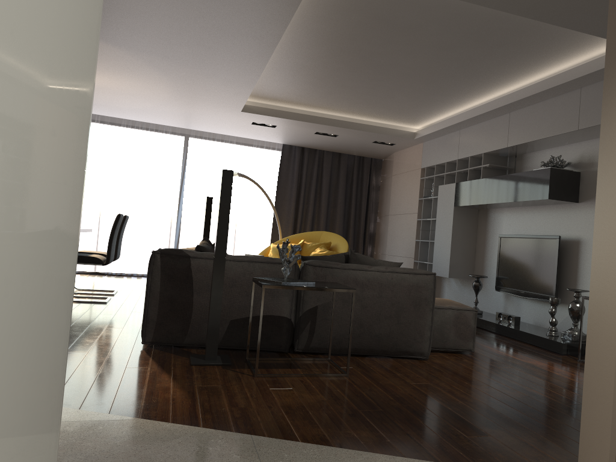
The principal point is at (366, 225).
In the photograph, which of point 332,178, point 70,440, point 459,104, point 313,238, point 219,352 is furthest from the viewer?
point 332,178

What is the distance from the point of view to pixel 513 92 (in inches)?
223

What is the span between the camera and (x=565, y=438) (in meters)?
2.55

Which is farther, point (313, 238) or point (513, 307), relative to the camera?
point (313, 238)

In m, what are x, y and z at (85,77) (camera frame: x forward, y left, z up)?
(1.03, 0.55, 0.29)

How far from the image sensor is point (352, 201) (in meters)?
10.0

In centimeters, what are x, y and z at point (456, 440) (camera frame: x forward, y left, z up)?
(241, -41, -98)

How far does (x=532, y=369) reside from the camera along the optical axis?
409cm

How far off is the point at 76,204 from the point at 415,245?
7.26m

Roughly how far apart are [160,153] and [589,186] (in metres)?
6.86

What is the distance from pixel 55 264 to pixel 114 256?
231 inches

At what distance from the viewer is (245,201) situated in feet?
31.5

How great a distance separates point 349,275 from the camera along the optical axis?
13.1 ft

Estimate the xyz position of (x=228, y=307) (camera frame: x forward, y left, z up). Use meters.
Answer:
(3.78, 0.98, -0.58)

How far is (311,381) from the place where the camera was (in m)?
3.21

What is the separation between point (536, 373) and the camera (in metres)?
3.93

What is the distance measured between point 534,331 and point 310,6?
12.3 ft

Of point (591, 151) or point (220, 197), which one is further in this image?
point (591, 151)

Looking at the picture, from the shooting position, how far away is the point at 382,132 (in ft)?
25.8

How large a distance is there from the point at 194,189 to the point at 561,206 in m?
6.23

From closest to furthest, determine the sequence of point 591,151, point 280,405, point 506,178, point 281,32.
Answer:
point 280,405 < point 281,32 < point 591,151 < point 506,178

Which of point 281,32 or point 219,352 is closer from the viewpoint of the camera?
point 219,352

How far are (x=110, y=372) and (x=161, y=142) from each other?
6678 mm
